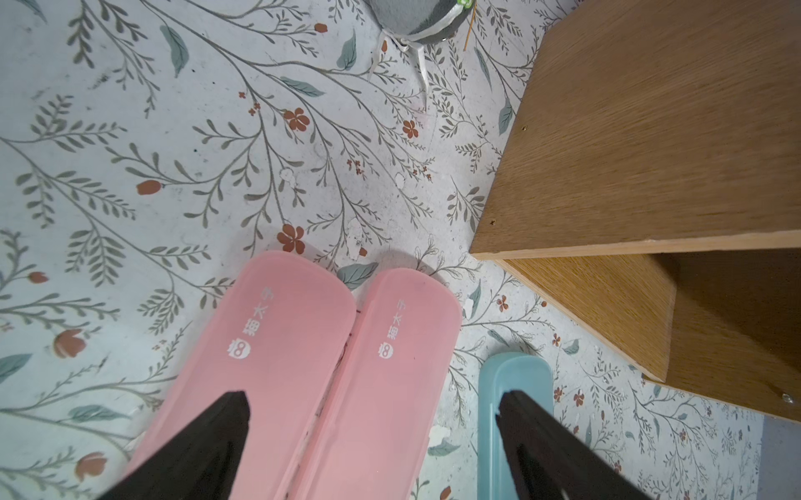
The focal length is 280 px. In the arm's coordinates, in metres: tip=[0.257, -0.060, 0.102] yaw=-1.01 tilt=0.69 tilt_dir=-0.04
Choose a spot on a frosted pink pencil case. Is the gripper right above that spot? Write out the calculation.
Frosted pink pencil case: pixel (268, 349)
Where the gripper would land: (324, 347)
Gap right in the picture ≈ -0.033 m
Gap up in the picture ≈ 0.003 m
Picture right, in the arm's axes = (cos(yaw), sin(yaw)) = (cos(-1.01), sin(-1.01)) = (0.532, -0.847)
Picture up, in the arm's axes = (-sin(yaw), cos(yaw)) = (0.847, 0.532)
Move = gap right · picture right + gap up · picture up = -0.033 · (0.532, -0.847) + 0.003 · (0.847, 0.532) = (-0.015, 0.030) m
Target = tip + move = (0.257, -0.060) + (-0.015, 0.030) = (0.242, -0.030) m
Length of the move = √((-0.015)² + 0.030²) = 0.034 m
Lined up (within 0.02 m)? 0.034 ≥ 0.02, so no
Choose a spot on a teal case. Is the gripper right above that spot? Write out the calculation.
Teal case: pixel (510, 370)
Where the gripper would land: (324, 347)
Gap right in the picture ≈ 0.159 m
Gap up in the picture ≈ -0.035 m
Picture right, in the arm's axes = (cos(yaw), sin(yaw)) = (cos(-1.01), sin(-1.01)) = (0.532, -0.847)
Picture up, in the arm's axes = (-sin(yaw), cos(yaw)) = (0.847, 0.532)
Move = gap right · picture right + gap up · picture up = 0.159 · (0.532, -0.847) + (-0.035) · (0.847, 0.532) = (0.055, -0.153) m
Target = tip + move = (0.257, -0.060) + (0.055, -0.153) = (0.312, -0.213) m
Length of the move = √(0.055² + (-0.153)²) = 0.163 m
Lined up (within 0.02 m)? 0.163 ≥ 0.02, so no
